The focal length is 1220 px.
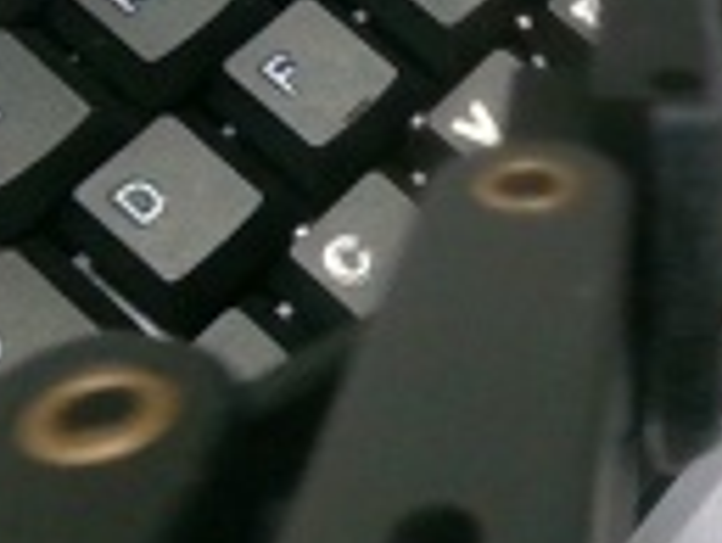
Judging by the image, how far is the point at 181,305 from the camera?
123 mm

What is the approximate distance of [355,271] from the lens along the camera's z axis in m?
0.121

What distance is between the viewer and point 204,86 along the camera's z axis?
0.134 metres

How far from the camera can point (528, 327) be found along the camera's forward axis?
2.53 inches

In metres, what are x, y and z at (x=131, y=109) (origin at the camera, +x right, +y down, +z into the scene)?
(-0.023, -0.017, 0.133)

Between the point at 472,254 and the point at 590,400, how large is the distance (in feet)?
0.045

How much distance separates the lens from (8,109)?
0.129m

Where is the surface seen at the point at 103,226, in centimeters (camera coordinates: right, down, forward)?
(-2.3, -0.5, 12.4)

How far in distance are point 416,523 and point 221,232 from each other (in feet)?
0.233

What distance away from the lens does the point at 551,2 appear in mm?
129

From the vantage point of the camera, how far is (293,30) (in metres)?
0.130

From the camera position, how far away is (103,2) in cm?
13.2

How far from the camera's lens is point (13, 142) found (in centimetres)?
12.8

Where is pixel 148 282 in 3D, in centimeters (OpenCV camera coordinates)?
(-1.9, 0.1, 12.3)

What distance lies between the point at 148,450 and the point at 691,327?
3.8 centimetres
